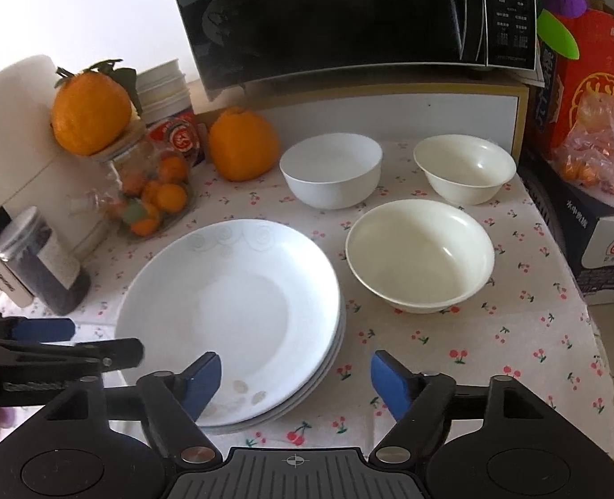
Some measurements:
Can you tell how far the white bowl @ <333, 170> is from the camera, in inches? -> 15.6 inches
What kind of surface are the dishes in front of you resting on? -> They are on a light-coloured surface with a small floral pattern.
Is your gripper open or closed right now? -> It is open.
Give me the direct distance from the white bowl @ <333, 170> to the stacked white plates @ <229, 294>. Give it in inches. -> 8.2 inches
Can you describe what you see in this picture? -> Your open black gripper is over a floral-patterned surface holding white plates and three pale bowls, with orange fruit, jars and a dark microwave-like appliance behind them.
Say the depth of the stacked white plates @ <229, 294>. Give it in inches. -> 10.6 inches
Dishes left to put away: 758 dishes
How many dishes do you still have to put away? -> 758 dishes
